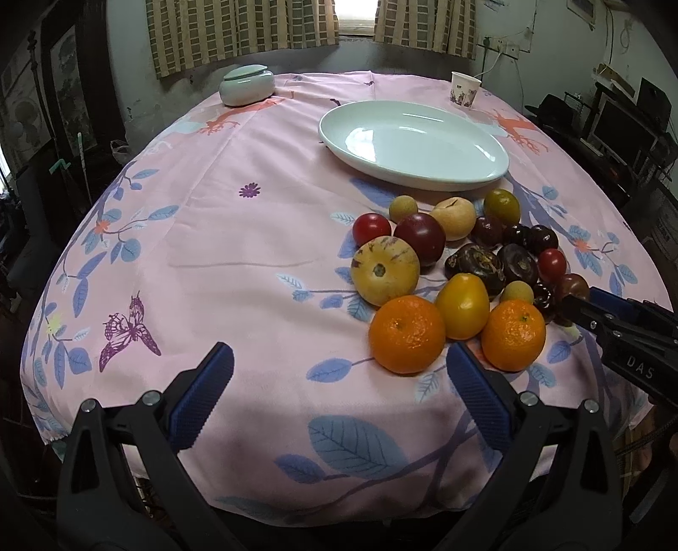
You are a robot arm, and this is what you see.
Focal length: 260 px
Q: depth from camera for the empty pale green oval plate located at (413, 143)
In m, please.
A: I'd estimate 0.322 m.
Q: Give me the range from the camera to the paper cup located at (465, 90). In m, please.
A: I'd say 0.427 m.
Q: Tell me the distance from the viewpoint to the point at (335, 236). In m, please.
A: I'd estimate 0.218 m.
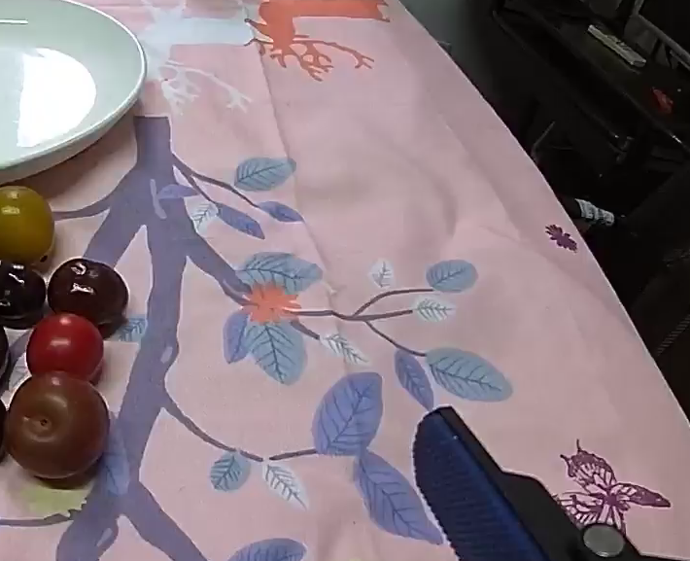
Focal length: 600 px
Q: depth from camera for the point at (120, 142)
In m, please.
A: I'd estimate 0.344 m.
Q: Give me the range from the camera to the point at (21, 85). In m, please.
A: I'd say 0.352 m.
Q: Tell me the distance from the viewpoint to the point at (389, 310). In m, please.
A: I'd estimate 0.304 m.
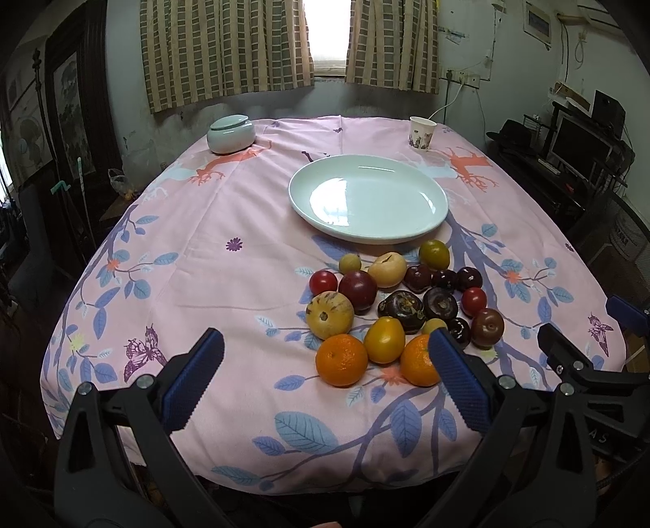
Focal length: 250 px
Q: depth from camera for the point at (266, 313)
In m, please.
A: I'd estimate 0.255 m.
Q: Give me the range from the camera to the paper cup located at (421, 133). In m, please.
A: I'd say 0.541 m.
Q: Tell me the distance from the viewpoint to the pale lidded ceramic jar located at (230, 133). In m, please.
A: I'd estimate 0.554 m.
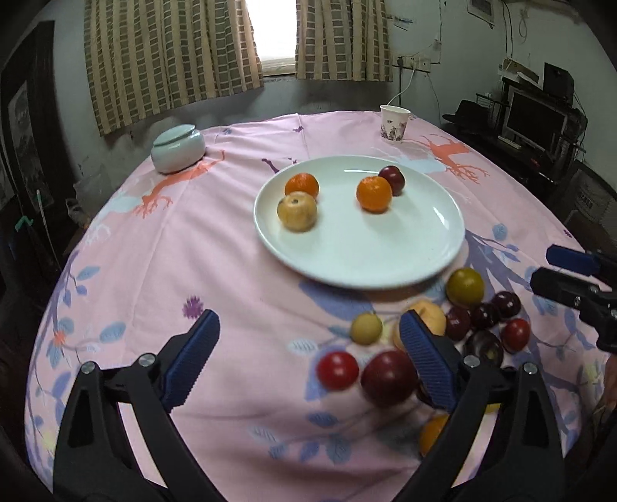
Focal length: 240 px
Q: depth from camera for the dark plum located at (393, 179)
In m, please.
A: I'd estimate 0.304 m.
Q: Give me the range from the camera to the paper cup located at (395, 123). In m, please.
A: I'd say 0.453 m.
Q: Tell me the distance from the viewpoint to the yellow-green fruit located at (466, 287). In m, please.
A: I'd estimate 0.178 m.
